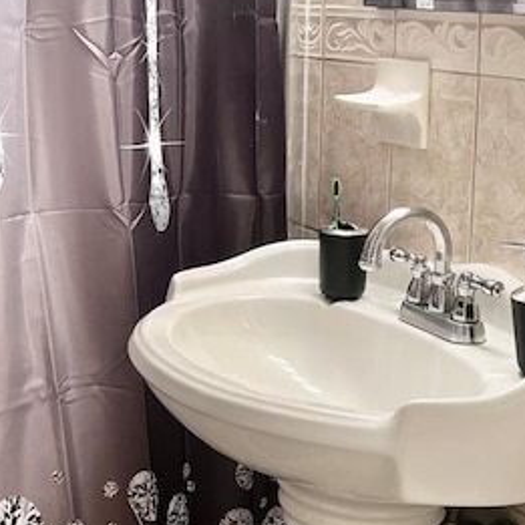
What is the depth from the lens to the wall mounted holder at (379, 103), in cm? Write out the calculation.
Opposite edges: (335, 102), (430, 102)
Real size across the line of sight ≈ 14.0 cm
Size in the image = 430 - 335 = 95 px
Focal length ≈ 1290 px
Depth = focal length · real size / size in the image = 1290 · 14.0 / 95 = 190.1 cm
